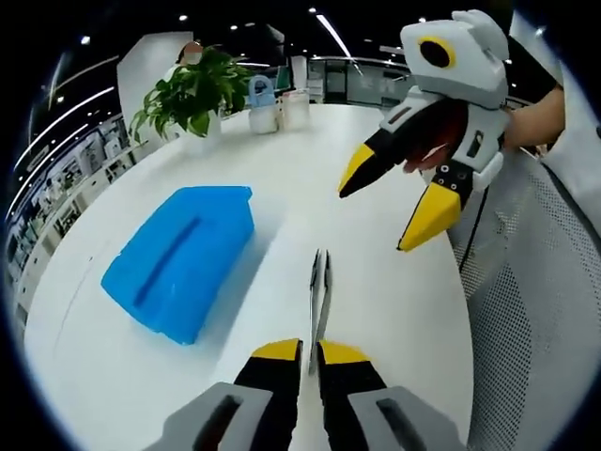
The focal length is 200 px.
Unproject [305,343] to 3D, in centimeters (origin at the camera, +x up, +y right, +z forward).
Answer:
(-7.8, -0.4, 13.8)

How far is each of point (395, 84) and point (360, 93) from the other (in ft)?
3.55

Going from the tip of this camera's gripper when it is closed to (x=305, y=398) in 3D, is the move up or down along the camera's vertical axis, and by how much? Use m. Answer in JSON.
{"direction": "down", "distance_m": 0.051}

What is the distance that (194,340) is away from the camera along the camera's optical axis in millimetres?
134

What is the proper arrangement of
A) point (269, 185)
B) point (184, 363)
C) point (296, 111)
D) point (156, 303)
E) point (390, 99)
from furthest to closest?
point (390, 99), point (296, 111), point (269, 185), point (156, 303), point (184, 363)

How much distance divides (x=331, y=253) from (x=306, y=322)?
0.08 meters

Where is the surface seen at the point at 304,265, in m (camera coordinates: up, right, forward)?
(-0.023, -0.006, 0.192)

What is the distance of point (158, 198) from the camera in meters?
0.32

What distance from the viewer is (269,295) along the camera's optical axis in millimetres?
169

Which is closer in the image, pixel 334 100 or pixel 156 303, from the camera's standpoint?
pixel 156 303

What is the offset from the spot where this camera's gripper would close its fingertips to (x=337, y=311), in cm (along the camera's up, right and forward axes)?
(0.1, 1.9, 4.1)

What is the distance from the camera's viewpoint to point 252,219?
22.0 cm

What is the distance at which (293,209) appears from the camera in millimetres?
257

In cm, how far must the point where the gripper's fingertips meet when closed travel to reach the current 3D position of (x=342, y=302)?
5.3

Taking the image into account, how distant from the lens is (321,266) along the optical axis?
0.19 meters

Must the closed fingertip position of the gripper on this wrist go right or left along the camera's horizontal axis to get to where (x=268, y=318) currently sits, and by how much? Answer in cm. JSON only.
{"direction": "left", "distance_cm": 3.9}

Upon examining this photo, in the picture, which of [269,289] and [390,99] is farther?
[390,99]

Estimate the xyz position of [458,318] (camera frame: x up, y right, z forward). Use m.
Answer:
(-0.072, 0.138, 0.137)

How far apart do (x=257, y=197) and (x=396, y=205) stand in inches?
7.93

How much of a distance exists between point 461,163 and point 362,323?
138 millimetres

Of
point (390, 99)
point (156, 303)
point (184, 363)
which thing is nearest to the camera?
point (184, 363)

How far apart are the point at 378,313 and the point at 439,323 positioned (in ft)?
0.19

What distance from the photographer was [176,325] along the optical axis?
11.2cm

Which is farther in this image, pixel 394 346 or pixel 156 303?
pixel 156 303

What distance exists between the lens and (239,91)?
42.8 cm

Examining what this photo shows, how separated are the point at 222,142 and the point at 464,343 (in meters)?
0.74

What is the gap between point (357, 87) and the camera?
13.285ft
